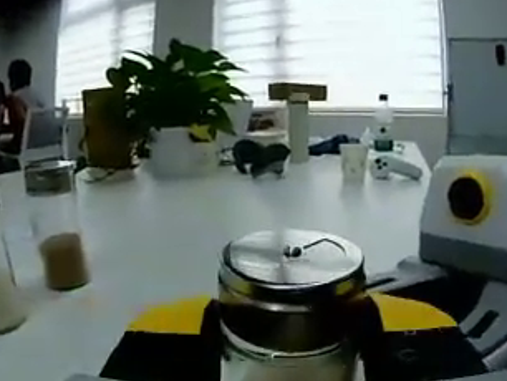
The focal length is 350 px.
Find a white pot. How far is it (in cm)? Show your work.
Pixel: (178, 156)
Opposite edges: (149, 153), (216, 153)
Size in the image = 216 - 149 = 67 px
Real size ~ 17.9 cm
Depth = focal length * real size / size in the image = 350 * 17.9 / 67 = 93.5 cm
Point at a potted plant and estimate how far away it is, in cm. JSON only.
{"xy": [178, 91], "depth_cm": 84.9}
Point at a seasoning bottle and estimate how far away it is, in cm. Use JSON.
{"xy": [48, 181], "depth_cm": 26.1}
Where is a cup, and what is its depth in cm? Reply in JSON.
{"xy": [355, 153], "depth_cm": 81.4}
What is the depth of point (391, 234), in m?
0.463
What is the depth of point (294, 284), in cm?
8.6
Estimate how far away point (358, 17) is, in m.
2.260
